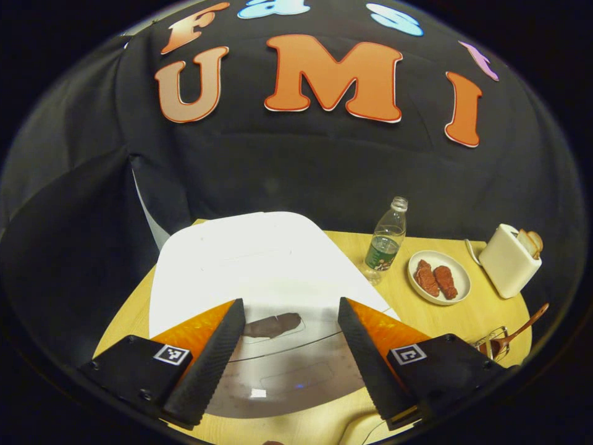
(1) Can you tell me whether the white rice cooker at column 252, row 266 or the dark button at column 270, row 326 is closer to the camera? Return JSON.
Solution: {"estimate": "dark button"}
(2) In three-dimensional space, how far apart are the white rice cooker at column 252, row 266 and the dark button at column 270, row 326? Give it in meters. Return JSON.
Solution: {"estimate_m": 0.088}
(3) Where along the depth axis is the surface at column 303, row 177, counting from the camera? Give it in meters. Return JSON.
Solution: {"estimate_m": 0.564}
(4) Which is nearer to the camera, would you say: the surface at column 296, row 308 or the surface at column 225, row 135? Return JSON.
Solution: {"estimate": "surface at column 296, row 308"}
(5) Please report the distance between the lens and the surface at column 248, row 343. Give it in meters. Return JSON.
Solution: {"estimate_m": 0.132}
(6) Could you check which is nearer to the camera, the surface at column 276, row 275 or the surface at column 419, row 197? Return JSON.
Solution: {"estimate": "surface at column 276, row 275"}
